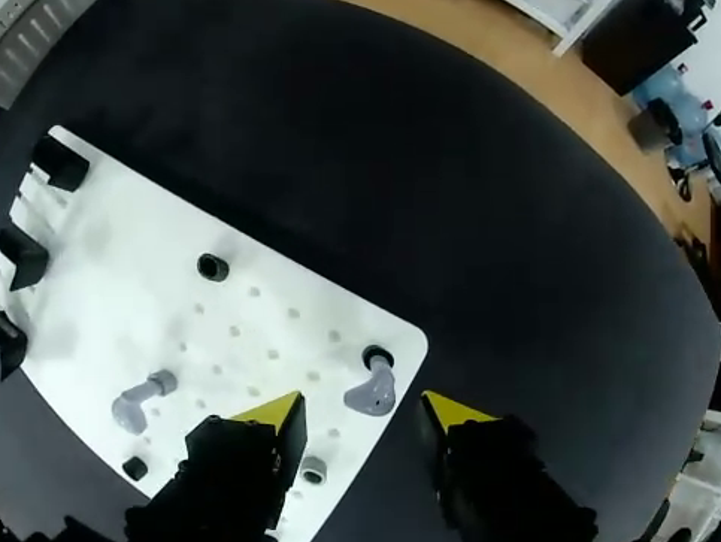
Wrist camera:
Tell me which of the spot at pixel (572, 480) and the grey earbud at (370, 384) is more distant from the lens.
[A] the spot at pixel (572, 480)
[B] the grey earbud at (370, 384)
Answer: A
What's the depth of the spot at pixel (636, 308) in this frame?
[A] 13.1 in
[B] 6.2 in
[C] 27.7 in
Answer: B
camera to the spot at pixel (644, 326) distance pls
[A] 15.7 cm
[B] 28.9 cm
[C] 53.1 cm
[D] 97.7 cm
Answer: A
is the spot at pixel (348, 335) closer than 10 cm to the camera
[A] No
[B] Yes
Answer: A
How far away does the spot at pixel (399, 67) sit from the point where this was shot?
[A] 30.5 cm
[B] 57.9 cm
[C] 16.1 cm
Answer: C
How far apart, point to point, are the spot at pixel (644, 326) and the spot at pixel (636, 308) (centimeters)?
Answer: 1.8 cm
